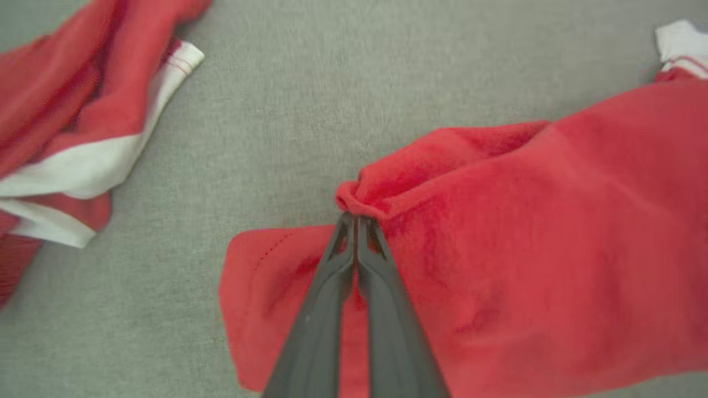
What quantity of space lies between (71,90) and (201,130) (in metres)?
0.064

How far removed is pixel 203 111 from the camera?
0.153 m

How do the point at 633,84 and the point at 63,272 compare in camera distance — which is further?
the point at 633,84

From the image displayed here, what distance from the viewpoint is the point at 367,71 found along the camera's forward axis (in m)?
0.159

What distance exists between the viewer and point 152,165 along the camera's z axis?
0.482ft

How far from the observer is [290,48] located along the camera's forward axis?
0.535 ft

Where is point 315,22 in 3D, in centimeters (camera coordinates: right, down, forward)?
(-2.4, -10.7, 16.8)

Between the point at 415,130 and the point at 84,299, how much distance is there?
20.0 cm

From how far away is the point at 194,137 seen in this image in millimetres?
150

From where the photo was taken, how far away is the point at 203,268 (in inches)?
5.37

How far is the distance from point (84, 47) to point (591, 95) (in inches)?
11.22

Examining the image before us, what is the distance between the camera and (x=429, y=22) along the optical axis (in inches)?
6.62

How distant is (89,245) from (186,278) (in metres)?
0.059

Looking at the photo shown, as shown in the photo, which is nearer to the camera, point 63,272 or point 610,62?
point 63,272

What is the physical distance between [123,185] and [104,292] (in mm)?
58

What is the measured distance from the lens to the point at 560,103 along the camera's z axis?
154mm

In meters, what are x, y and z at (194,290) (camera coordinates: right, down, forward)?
(-0.081, 0.050, 0.135)

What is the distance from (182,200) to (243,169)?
0.118 ft

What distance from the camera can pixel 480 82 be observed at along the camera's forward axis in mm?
157

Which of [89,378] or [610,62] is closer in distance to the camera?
[89,378]

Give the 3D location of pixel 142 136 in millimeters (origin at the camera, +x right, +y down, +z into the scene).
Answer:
(-112, -29, 140)
